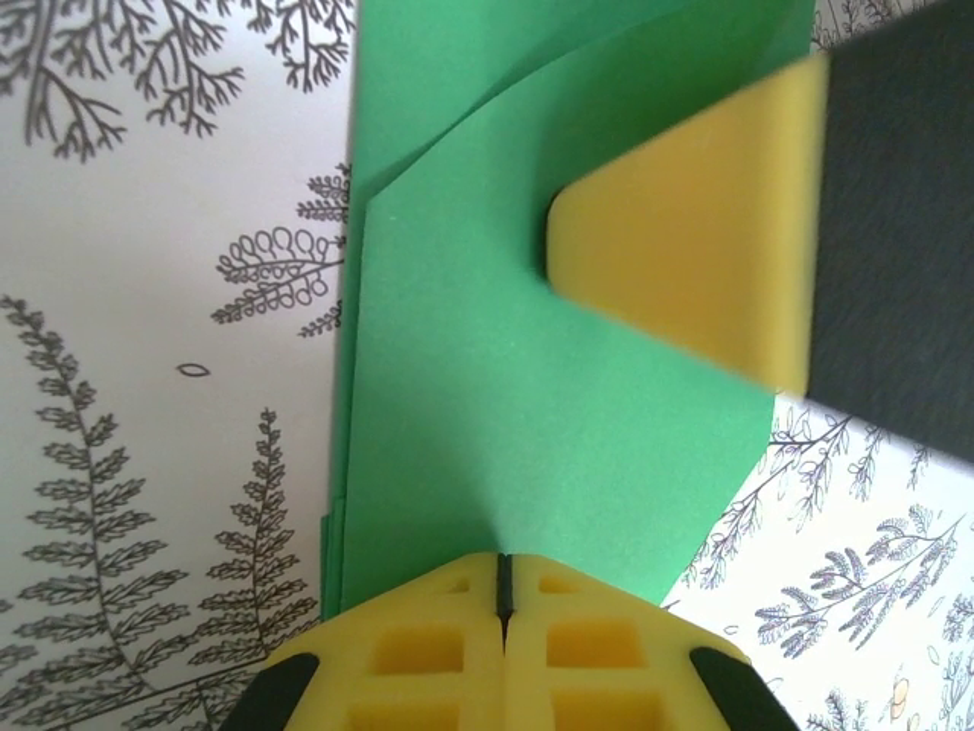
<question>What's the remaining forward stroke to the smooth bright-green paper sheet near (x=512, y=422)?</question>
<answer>~10 mm</answer>
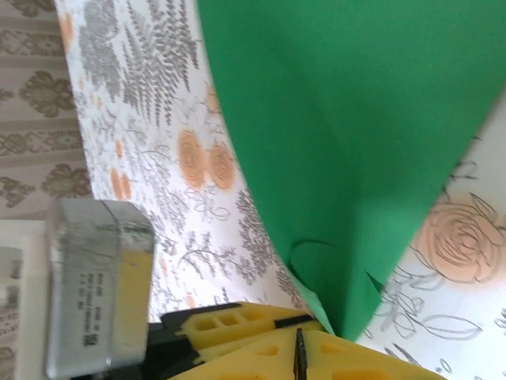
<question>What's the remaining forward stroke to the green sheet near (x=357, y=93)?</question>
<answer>~60 mm</answer>
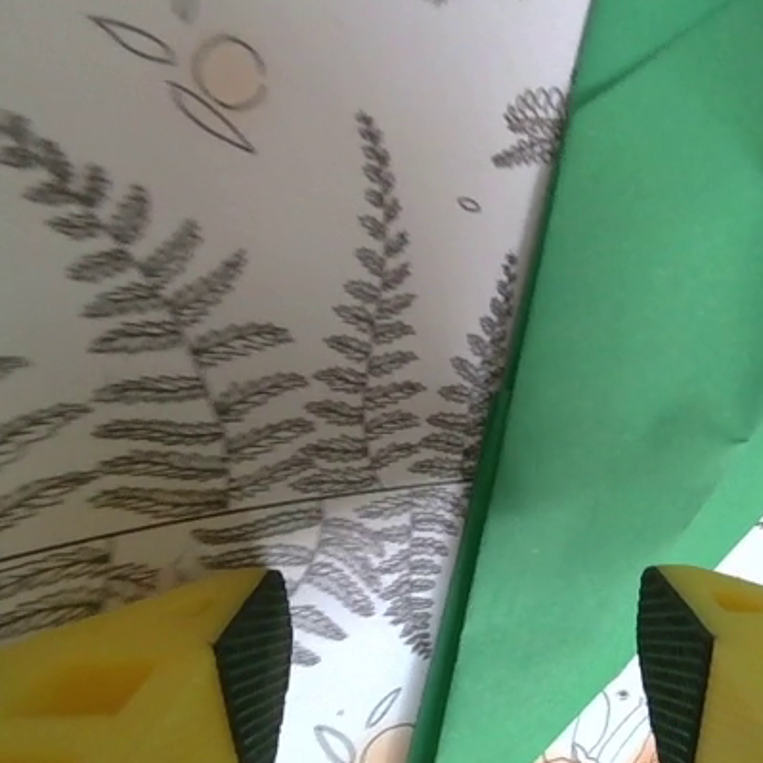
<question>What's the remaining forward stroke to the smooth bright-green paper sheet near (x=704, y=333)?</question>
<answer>~33 mm</answer>
